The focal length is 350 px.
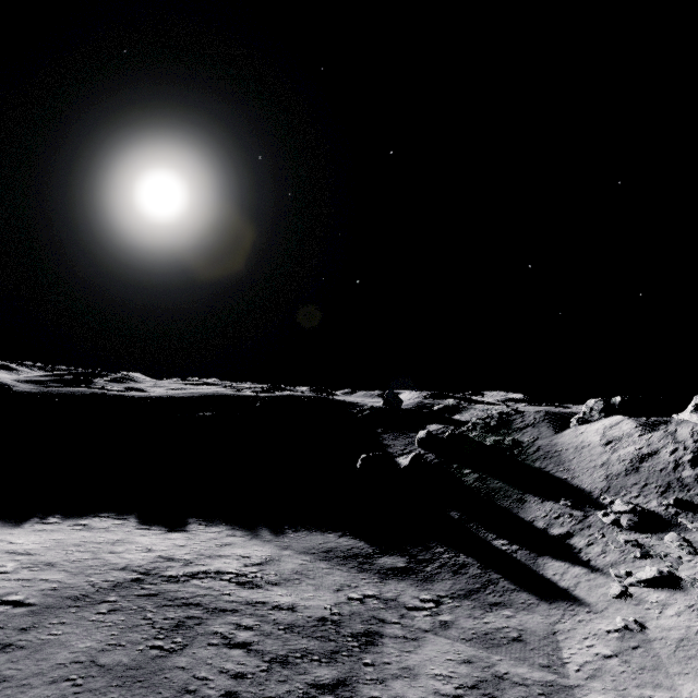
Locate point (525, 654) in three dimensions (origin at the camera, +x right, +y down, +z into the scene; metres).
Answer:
(7.57, 13.16, 15.01)

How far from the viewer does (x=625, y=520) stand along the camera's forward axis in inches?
886

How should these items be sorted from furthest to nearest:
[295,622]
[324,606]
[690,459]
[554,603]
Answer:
1. [690,459]
2. [554,603]
3. [324,606]
4. [295,622]

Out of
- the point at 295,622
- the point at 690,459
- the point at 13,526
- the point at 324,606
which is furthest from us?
the point at 690,459

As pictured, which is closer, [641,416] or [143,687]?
[143,687]

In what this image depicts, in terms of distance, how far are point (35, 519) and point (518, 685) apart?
2842 cm

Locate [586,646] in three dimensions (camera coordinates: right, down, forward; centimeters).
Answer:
(1043, 1307, 1535)

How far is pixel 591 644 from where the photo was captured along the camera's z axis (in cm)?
1541

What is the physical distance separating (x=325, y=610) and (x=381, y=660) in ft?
11.5

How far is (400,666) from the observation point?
13.5 meters

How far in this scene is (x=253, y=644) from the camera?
531 inches

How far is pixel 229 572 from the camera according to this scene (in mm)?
18422

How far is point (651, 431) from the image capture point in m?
30.8

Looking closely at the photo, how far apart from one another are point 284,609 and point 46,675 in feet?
27.5

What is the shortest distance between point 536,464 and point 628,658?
1835cm

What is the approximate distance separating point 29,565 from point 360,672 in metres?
16.5

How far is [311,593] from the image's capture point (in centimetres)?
1750

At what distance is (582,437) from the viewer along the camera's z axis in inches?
1315

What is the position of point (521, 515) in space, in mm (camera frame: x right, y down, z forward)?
(12870, 12383, 25984)

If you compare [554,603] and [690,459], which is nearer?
[554,603]

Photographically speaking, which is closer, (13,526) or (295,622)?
(295,622)

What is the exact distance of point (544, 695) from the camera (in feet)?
42.6

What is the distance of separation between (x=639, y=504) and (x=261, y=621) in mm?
25335
